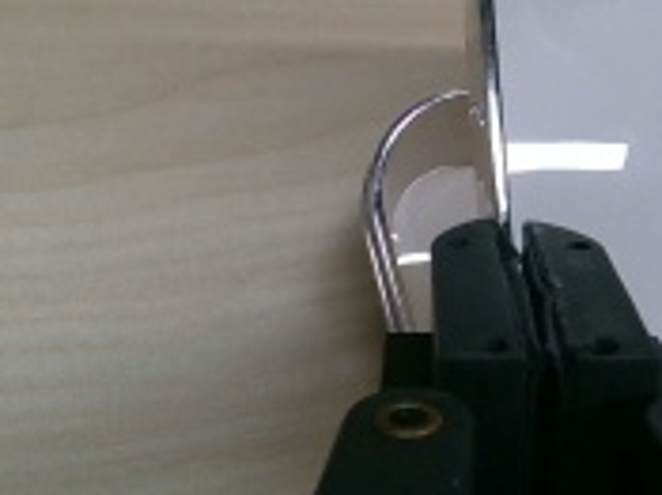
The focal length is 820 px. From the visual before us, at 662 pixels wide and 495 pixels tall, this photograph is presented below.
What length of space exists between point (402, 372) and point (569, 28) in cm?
9.8

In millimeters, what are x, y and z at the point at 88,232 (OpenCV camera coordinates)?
(-46, -3, 165)

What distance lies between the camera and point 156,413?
15.1 cm

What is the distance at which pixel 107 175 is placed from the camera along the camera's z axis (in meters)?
0.172

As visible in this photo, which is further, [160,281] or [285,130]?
[285,130]

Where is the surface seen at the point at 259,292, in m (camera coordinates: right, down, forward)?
(-0.014, 0.009, 0.167)

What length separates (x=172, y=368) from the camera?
156 millimetres

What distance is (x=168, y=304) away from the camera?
161 millimetres

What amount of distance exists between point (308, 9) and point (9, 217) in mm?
89

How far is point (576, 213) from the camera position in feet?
0.473

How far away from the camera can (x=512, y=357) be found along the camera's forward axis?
0.077 m

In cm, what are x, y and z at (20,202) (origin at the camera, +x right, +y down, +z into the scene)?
(-5.8, -0.9, 16.5)

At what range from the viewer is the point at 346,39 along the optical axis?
0.676ft

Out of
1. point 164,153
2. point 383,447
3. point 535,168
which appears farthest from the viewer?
point 164,153

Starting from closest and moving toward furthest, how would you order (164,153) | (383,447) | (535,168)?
(383,447) → (535,168) → (164,153)

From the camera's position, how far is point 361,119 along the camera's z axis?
0.195 meters

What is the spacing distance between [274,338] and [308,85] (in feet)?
0.214

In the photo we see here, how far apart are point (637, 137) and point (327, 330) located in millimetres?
72

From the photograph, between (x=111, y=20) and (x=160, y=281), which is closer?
(x=160, y=281)

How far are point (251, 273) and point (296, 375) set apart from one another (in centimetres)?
2.3

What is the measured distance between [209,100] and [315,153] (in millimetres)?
26

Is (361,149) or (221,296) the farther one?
(361,149)

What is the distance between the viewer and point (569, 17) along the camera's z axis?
0.156 m
